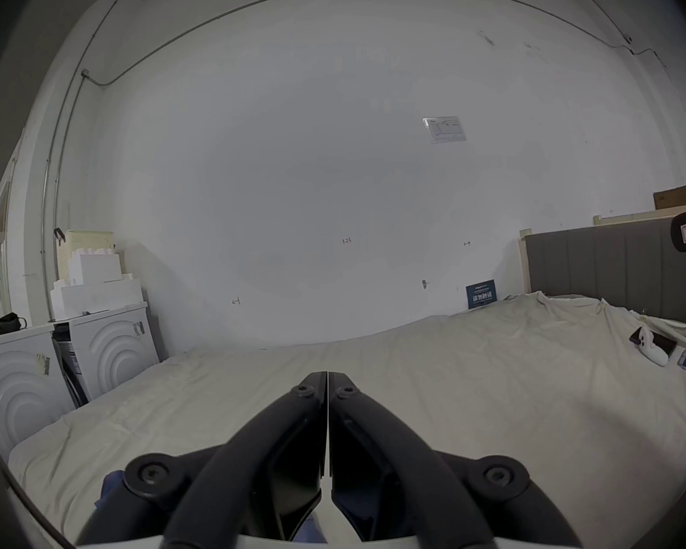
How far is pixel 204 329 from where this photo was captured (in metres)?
1.250

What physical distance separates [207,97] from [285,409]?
6.054 feet

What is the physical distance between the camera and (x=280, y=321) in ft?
4.007

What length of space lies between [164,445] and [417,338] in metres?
0.909

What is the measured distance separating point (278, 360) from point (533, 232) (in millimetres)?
1491

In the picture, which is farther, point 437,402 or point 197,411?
point 197,411

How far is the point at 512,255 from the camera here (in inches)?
44.99

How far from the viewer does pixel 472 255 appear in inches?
45.54

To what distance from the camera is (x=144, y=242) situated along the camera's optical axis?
48.96 inches

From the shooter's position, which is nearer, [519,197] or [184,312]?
[519,197]

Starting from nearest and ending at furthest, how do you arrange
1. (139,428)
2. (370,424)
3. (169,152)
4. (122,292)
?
(370,424) → (139,428) → (122,292) → (169,152)

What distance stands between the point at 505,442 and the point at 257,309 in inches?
46.51

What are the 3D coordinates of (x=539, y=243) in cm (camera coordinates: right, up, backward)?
(93.5, 13.9, -92.1)

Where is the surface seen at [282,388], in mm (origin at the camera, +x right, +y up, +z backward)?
(-184, -356, -699)

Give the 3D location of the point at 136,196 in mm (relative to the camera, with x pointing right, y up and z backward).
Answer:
(-1405, 531, -1231)

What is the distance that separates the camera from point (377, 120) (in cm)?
113.5

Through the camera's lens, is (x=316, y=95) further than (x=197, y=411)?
Yes

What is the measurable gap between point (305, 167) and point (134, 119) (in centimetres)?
160.8

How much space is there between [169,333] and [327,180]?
4.342ft

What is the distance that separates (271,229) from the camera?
47.25 inches

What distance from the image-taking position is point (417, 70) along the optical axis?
109.2 centimetres

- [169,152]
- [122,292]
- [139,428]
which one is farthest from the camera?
[169,152]

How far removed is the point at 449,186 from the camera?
114.1cm
